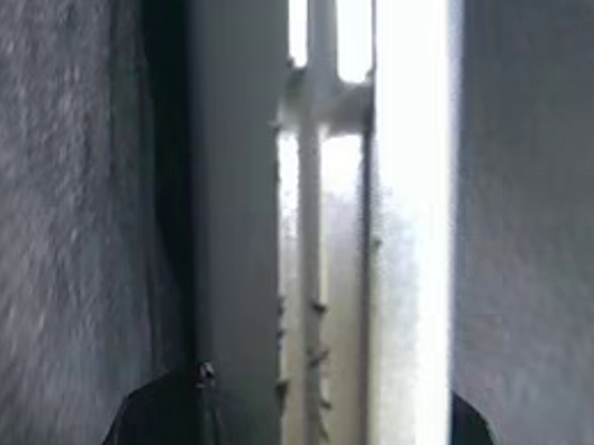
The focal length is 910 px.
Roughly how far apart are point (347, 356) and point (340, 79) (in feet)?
0.059

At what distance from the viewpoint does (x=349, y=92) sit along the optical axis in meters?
0.060

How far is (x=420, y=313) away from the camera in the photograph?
0.061 m

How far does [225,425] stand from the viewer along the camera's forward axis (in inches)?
2.74

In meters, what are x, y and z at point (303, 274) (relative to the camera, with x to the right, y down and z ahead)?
(0.000, 0.003, 0.060)

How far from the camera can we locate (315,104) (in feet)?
0.197

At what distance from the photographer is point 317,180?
59 millimetres

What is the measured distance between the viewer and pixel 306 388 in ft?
0.193

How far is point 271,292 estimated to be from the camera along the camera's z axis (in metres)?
0.066

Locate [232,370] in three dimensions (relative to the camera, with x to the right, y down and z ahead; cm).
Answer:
(-0.5, 1.2, 7.2)

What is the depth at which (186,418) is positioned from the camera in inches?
2.94

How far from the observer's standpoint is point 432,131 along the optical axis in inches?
2.42

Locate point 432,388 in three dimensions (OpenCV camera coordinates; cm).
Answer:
(0.9, 1.1, 6.2)
